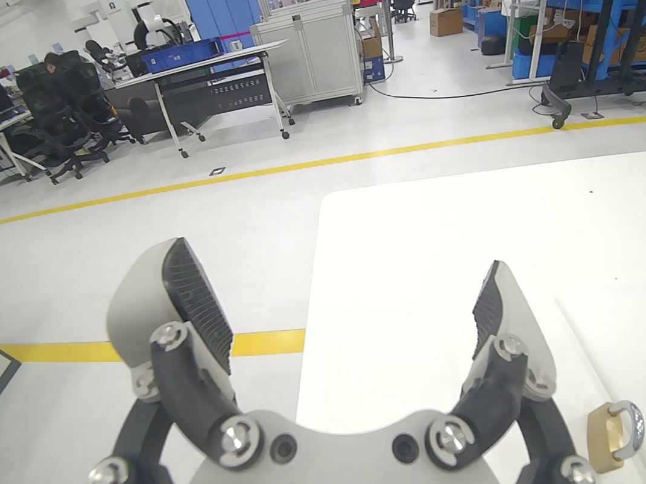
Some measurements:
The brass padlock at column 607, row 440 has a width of 4.0 centimetres.
